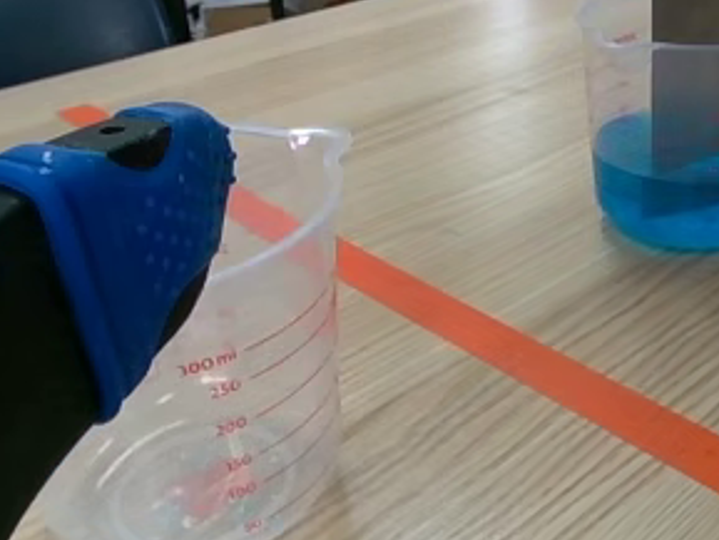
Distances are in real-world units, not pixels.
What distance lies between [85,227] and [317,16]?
0.65 meters

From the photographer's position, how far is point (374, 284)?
1.194 feet

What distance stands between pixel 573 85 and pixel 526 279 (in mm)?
223

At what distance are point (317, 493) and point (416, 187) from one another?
194mm

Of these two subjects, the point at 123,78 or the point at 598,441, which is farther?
the point at 123,78

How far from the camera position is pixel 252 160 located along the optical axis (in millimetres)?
268

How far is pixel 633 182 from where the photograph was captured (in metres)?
0.35

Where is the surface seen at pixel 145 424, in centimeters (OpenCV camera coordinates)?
(-4.4, 3.2, 22.5)

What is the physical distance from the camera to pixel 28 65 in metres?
0.70

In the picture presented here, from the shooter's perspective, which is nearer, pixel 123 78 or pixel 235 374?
pixel 235 374

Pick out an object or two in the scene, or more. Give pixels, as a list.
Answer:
- beaker (697, 110)

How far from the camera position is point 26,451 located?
91mm

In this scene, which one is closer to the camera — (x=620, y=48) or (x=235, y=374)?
(x=235, y=374)

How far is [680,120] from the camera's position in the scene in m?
0.33

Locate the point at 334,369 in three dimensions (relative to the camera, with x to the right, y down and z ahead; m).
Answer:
(-0.005, 0.025, 0.262)

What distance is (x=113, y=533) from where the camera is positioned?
244 millimetres

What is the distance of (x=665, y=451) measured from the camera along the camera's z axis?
0.874 ft

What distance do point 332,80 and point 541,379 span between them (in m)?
0.32
